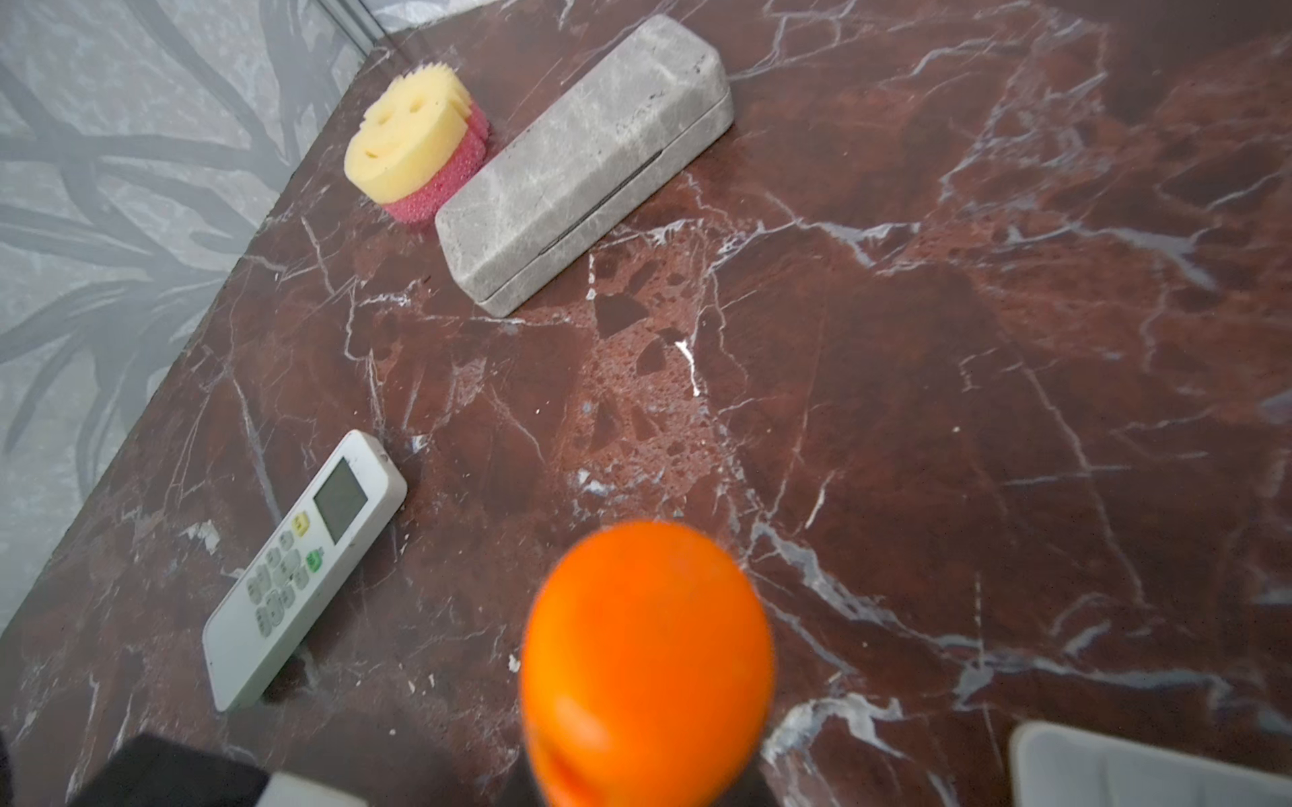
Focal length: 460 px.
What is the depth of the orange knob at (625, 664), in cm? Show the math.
True size ≈ 3.8 cm
Edge pixels: (522, 664), (773, 664)
Size in the image = 773 - 522 = 251 px
Depth = focal length · true size / size in the image = 460 · 3.8 / 251 = 7.0 cm
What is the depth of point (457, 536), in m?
0.214
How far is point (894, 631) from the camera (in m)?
0.133
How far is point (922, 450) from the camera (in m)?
0.146
